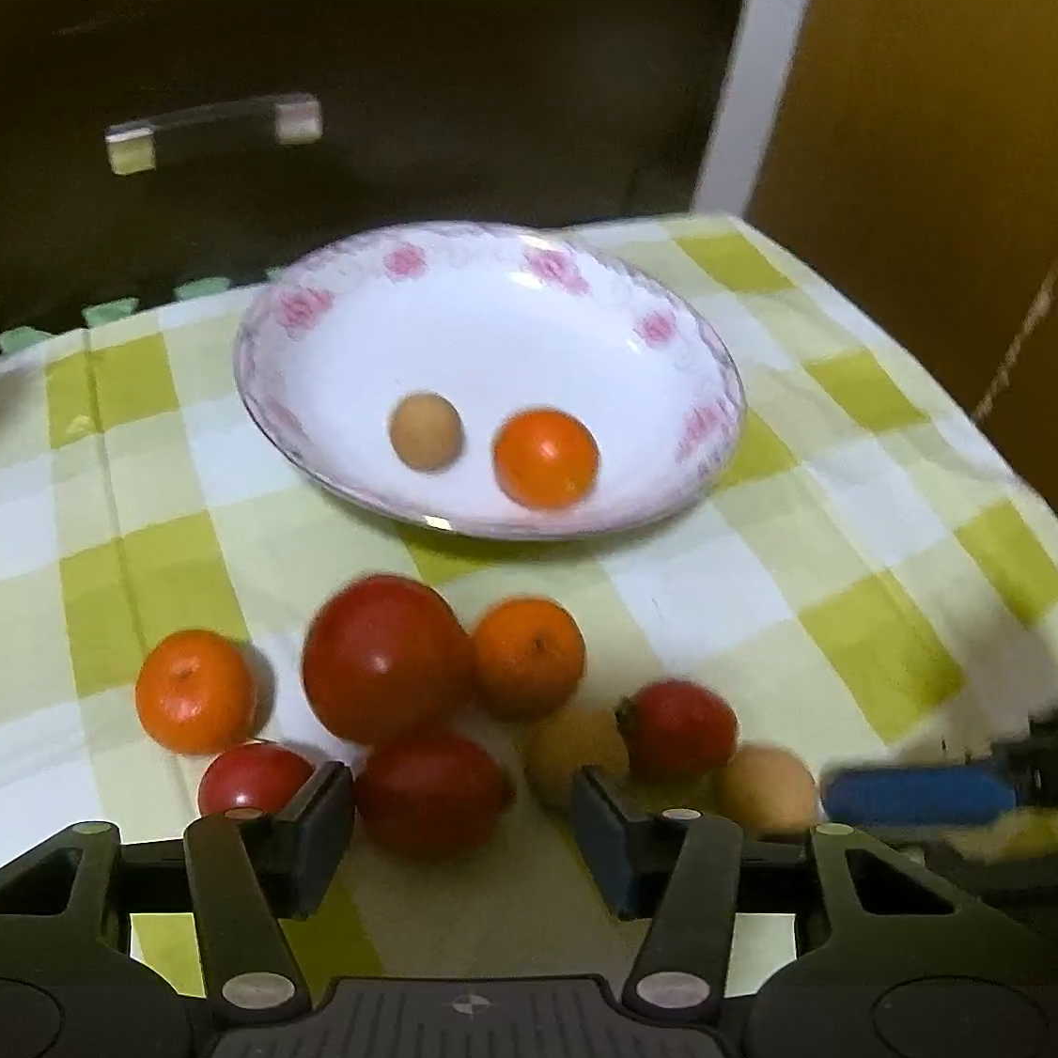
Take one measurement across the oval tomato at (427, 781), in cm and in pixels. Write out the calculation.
Actual size ≈ 3.0 cm
Edges: (410, 737), (458, 857)
Apparent size = √((458 − 410)² + (857 − 737)²) = 129 px
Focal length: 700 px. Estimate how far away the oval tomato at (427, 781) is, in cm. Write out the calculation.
Depth = focal length × actual size / apparent size = 700 × 3.0 / 129 = 16.3 cm
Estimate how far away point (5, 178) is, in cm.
20.7
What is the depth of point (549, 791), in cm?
17.2
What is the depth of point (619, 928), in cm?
16.4
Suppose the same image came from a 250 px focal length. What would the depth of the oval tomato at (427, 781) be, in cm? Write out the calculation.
Depth = focal length × actual size / apparent size = 250 × 3.0 / 129 = 5.8 cm
